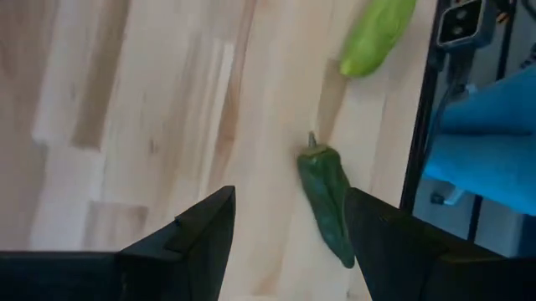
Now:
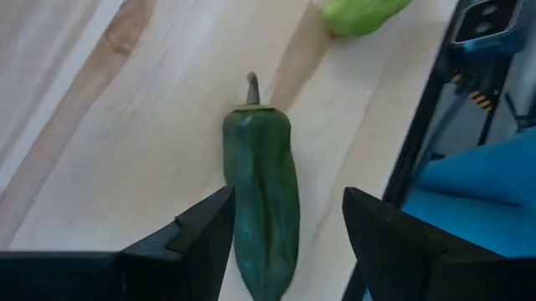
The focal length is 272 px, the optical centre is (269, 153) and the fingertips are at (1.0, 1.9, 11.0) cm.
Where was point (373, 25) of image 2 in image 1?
[377, 67]
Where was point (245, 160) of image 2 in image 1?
[320, 183]
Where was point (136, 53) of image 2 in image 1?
[237, 136]
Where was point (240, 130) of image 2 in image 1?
[311, 167]
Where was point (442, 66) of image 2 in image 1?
[433, 61]
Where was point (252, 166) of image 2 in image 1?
[324, 185]
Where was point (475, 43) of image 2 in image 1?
[454, 43]
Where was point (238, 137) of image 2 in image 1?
[313, 171]
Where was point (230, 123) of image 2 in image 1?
[303, 162]
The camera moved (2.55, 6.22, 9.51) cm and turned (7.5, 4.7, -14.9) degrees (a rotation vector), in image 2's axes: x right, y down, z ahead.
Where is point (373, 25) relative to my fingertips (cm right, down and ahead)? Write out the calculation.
Same point in image 1: (377, 67)
Lens distortion: small
With the camera's turn undone = (377, 67) rotated by (-7.5, -4.7, 14.9) degrees = (363, 132)
Disparity in y = 132 − 25 = 107 px
Pixels from centre = 132 − 153 = -21 px
Depth = (focal length × move down − pixels from centre × move ahead) ÷ disparity = (272 × 6.22 − (-21) × 9.51) ÷ 107 = (1691.84 − (-199.71)) ÷ 107 = 1891.55 ÷ 107 = 17.7 cm
Right of the camera = (x − centre x) × depth ÷ focal length = (373 − 269) × 17.7 ÷ 272 = 6.8 cm
Down from the camera = (y − centre y) × depth ÷ focal length = (25 − 153) × 17.7 ÷ 272 = -8.3 cm
Offset = (right, down, depth) − fingertips = (6.8, -8.3, 17.7) − (1.0, 1.9, 11.0) = (5.8, -10.2, 6.7) cm
If I closed now, would that point be between the fingertips? no
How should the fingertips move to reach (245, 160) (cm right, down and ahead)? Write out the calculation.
Same point in image 1: (320, 183)
Lens distortion: small
With the camera's turn undone = (320, 183) rotated by (-7.5, -4.7, 14.9) degrees = (284, 228)
Disparity in y = 228 − 160 = 68 px
Pixels from centre = 228 − 153 = 75 px
Depth = (focal length × move down − pixels from centre × move ahead) ÷ disparity = (272 × 6.22 − 75 × 9.51) ÷ 68 = (1691.84 − 713.25) ÷ 68 = 978.59 ÷ 68 = 14.4 cm
Right of the camera = (x − centre x) × depth ÷ focal length = (245 − 269) × 14.4 ÷ 272 = -1.3 cm
Down from the camera = (y − centre y) × depth ÷ focal length = (160 − 153) × 14.4 ÷ 272 = 0.4 cm
Offset = (right, down, depth) − fingertips = (-1.3, 0.4, 14.4) − (1.0, 1.9, 11.0) = (-2.3, -1.5, 3.4) cm
If I closed now, would that point be between the fingertips? no
